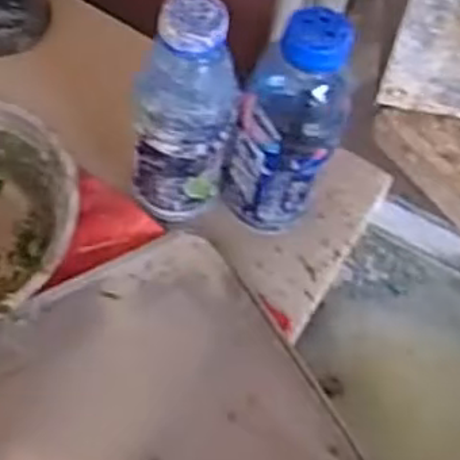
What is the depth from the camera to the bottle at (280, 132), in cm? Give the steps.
Opposite edges: (328, 8), (255, 229)
Physical size parallel to the image plane ~ 16.7 cm
Size in the image = sqrt((328 - 255)**2 + (229 - 8)**2) = 233 px
Focal length ~ 810 px
Depth = focal length * physical size / size in the image = 810 * 16.7 / 233 = 58.1 cm
